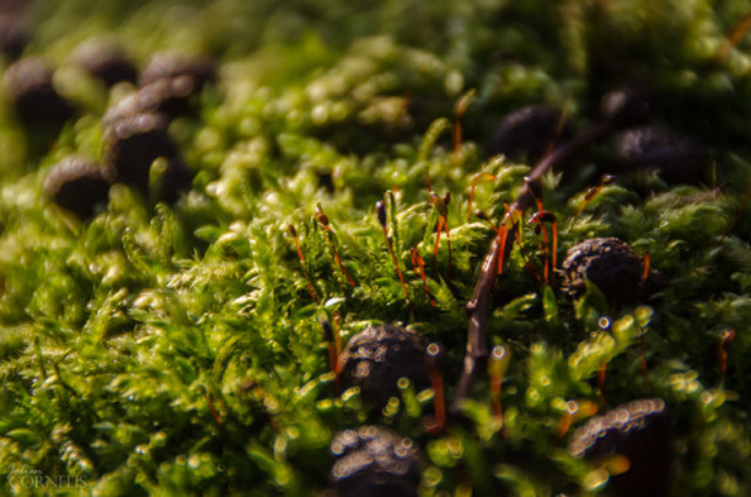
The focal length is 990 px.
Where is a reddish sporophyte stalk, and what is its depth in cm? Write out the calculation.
Position in the image: (391, 250)
Edge pixels: (377, 201), (412, 313)
Size in the image = sqrt((412 - 377)**2 + (313 - 201)**2) = 117 px
Actual size ~ 1.3 cm
Distance = focal length * actual size / size in the image = 990 * 1.3 / 117 = 11.0 cm
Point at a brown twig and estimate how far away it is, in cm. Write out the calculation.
Position in the image: (505, 250)
Edge pixels: (451, 412), (598, 123)
Size in the image = sqrt((598 - 451)**2 + (412 - 123)**2) = 324 px
Actual size ~ 3.6 cm
Distance = focal length * actual size / size in the image = 990 * 3.6 / 324 = 11.0 cm
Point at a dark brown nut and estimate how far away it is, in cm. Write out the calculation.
Position in the image: (663, 153)
Edge pixels: (616, 140), (708, 165)
Size in the image = sqrt((708 - 616)**2 + (165 - 140)**2) = 95 px
Actual size ~ 1.3 cm
Distance = focal length * actual size / size in the image = 990 * 1.3 / 95 = 13.5 cm
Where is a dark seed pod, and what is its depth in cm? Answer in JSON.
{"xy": [604, 271], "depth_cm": 11.0}
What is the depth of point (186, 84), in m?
0.167
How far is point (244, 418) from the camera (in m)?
0.107
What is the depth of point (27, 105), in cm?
17.5
